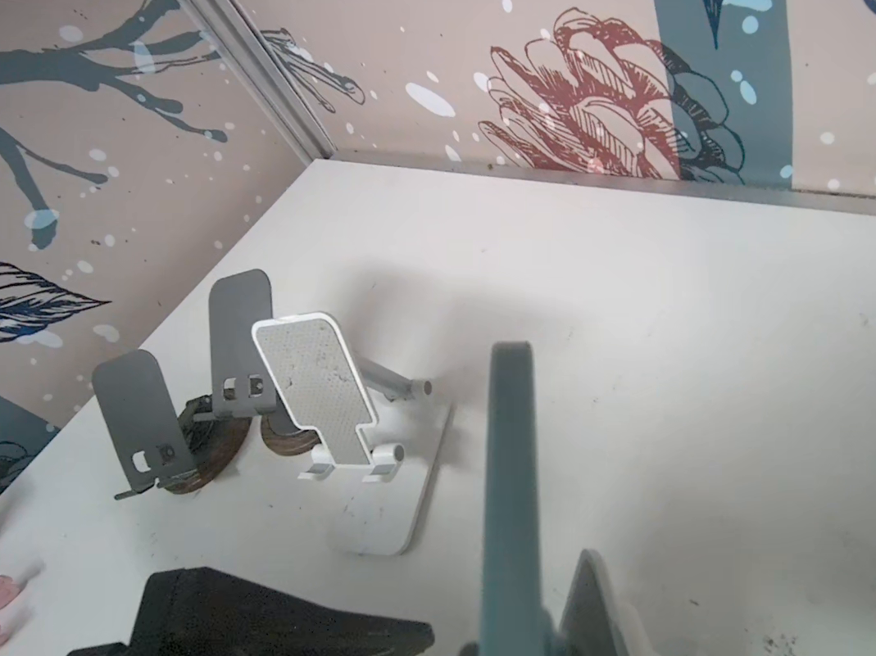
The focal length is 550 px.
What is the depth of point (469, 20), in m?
0.47
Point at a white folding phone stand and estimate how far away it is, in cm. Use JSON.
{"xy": [402, 423], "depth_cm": 39.9}
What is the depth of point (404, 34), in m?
0.53
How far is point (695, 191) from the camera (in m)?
0.43
